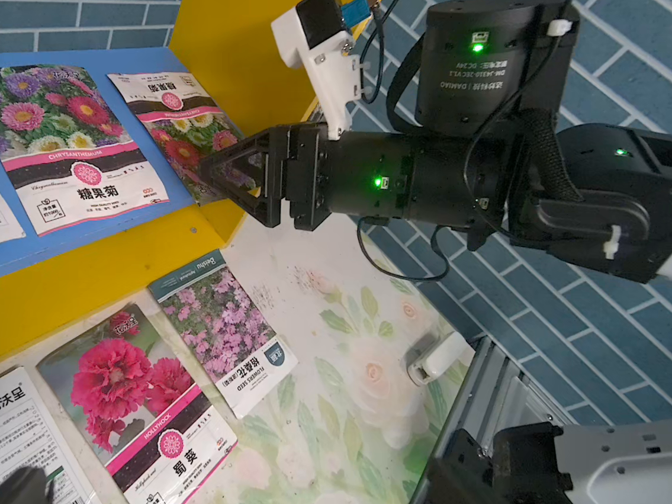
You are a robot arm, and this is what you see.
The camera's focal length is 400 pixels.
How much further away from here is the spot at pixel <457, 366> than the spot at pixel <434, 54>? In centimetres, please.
about 44.5 cm
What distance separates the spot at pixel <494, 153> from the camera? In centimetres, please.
about 25.3 cm
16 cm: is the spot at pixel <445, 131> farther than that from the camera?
yes
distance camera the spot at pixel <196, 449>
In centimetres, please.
about 36.3 cm
